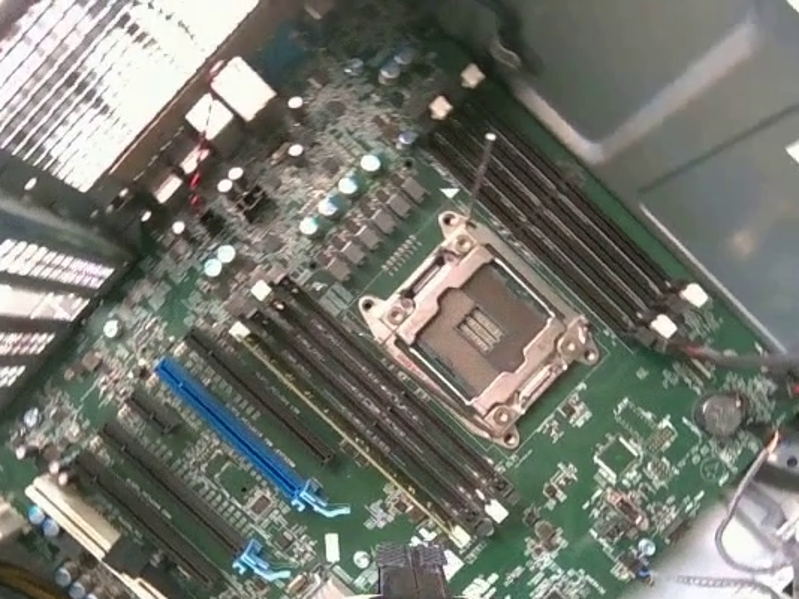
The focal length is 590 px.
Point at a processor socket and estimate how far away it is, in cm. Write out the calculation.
Pixel: (473, 325)
Edges: (416, 270), (545, 390)
Span in the image = sqrt((545 - 416)^2 + (390 - 270)^2) = 176 px
True span: about 8.4 cm
Depth = focal length * true span / span in the image = 590 * 8.4 / 176 = 28.2 cm
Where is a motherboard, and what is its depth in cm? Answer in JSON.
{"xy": [400, 325], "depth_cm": 28.0}
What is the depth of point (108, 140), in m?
0.232
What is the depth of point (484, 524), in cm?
27.1
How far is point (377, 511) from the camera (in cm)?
28.9
